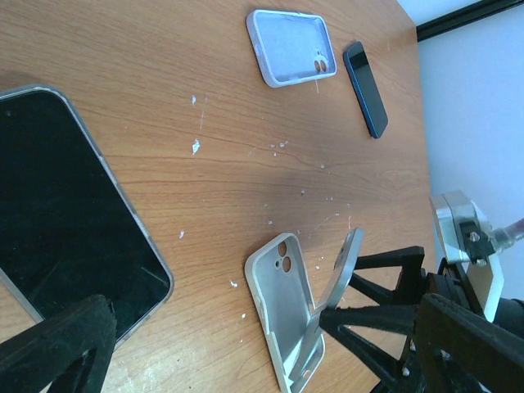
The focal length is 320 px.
Tell the distance of the fingers tips to the white phone case at 281,288. Roughly is fine.
Estimated at 233 mm.
